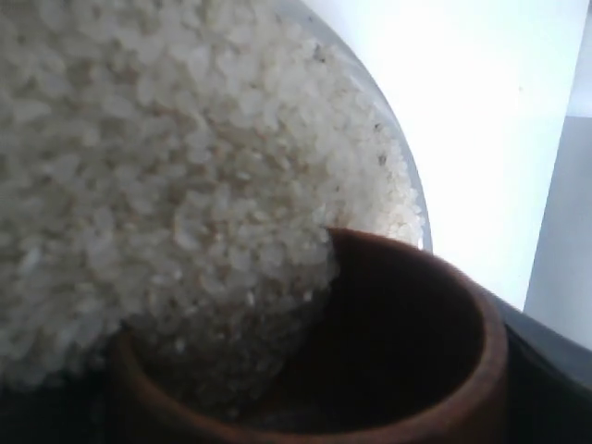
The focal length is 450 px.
Input: Where along the depth axis is the wooden cup near <407, 325>, counting from the camera? A rough figure will do. Write numbers in words.
Output: eleven centimetres
Input: i need the depth for the rice near <166, 166>
A rough figure will do. Write numbers in words.
Output: eight centimetres
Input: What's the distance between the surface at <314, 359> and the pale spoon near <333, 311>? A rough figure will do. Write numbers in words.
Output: no pale spoon in this image
Input: I'd like to know the distance between the surface at <439, 174> and the surface at <538, 426>. A rough figure will do. Write numbers in words.
Output: seventeen centimetres
Input: Please identify which of the surface at <443, 236> and the surface at <587, 376> is nearest the camera.
Output: the surface at <587, 376>
